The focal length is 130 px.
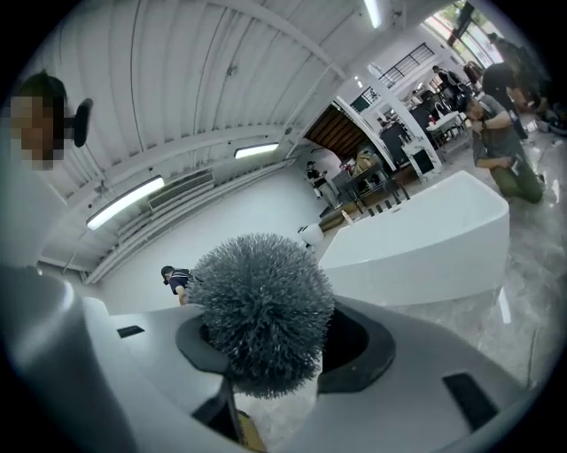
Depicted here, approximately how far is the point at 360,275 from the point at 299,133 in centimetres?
352.1

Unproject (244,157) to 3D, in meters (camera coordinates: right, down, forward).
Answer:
(-0.864, -1.529, 2.681)

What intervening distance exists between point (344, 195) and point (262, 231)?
2.366m

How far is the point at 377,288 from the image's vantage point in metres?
0.825

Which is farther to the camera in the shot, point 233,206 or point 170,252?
point 233,206

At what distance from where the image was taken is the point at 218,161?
219.5cm

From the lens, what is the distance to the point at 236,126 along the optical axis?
73.49 inches

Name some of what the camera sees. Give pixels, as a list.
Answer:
- grey bristle-headed toilet brush [261,314]

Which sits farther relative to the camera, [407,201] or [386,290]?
[407,201]

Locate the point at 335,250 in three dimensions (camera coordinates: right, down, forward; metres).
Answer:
(0.511, 0.235, 1.286)

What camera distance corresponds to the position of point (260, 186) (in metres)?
3.506

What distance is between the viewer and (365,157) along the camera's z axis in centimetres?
254.2

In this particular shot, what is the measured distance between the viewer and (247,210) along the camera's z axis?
10.436ft

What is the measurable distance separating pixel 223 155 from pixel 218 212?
49.61 inches

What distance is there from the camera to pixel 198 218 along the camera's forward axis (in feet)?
8.623

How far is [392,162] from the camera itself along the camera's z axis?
2402mm

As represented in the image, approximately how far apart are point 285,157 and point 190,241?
3338mm
